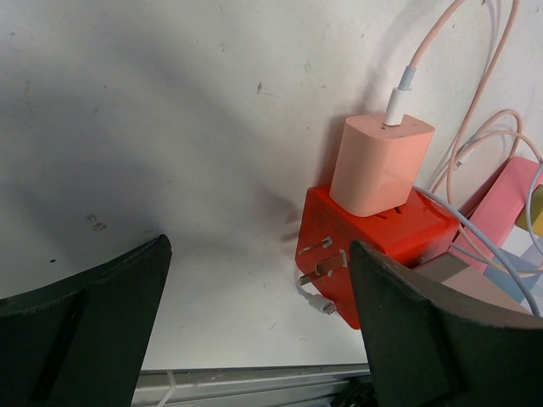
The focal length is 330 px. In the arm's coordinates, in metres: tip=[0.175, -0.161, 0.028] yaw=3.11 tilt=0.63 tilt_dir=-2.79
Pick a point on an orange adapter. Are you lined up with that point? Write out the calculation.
Orange adapter: pixel (413, 232)
Spot straight below the gripper: (232, 217)
Error right in the picture ≈ 0.068 m
Error up in the picture ≈ -0.002 m
Picture right, in the arm's axes = (cos(yaw), sin(yaw)) = (cos(3.11), sin(3.11)) = (-1.000, 0.032)
Picture up, in the arm's axes = (-sin(yaw), cos(yaw)) = (-0.032, -1.000)
Move = error right · picture right + error up · picture up = 0.068 · (-1.000, 0.032) + (-0.002) · (-0.032, -1.000) = (-0.068, 0.004) m
New position = tip + move = (0.175, -0.161) + (-0.068, 0.004) = (0.107, -0.157) m
Distance to move = √((-0.068)² + 0.004²) = 0.068 m
Lined up (within 0.02 m)? 0.068 ≥ 0.02, so no
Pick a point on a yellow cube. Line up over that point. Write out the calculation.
Yellow cube: pixel (538, 194)
Spot straight below the gripper: (232, 217)
Error right in the picture ≈ 0.278 m
Error up in the picture ≈ -0.065 m, ignoring height (the point only appears above the landing spot because of the viewpoint)
Picture right, in the arm's axes = (cos(yaw), sin(yaw)) = (cos(3.11), sin(3.11)) = (-1.000, 0.032)
Picture up, in the arm's axes = (-sin(yaw), cos(yaw)) = (-0.032, -1.000)
Move = error right · picture right + error up · picture up = 0.278 · (-1.000, 0.032) + (-0.065) · (-0.032, -1.000) = (-0.276, 0.074) m
New position = tip + move = (0.175, -0.161) + (-0.276, 0.074) = (-0.101, -0.087) m
Distance to move = √((-0.276)² + 0.074²) = 0.286 m
Lined up to begin with (within 0.02 m)? 0.286 ≥ 0.02, so no
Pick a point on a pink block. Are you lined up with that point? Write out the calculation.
Pink block: pixel (496, 214)
Spot straight below the gripper: (232, 217)
Error right in the picture ≈ 0.247 m
Error up in the picture ≈ -0.083 m
Picture right, in the arm's axes = (cos(yaw), sin(yaw)) = (cos(3.11), sin(3.11)) = (-1.000, 0.032)
Picture up, in the arm's axes = (-sin(yaw), cos(yaw)) = (-0.032, -1.000)
Move = error right · picture right + error up · picture up = 0.247 · (-1.000, 0.032) + (-0.083) · (-0.032, -1.000) = (-0.244, 0.091) m
New position = tip + move = (0.175, -0.161) + (-0.244, 0.091) = (-0.069, -0.070) m
Distance to move = √((-0.244)² + 0.091²) = 0.260 m
Lined up (within 0.02 m)? 0.260 ≥ 0.02, so no
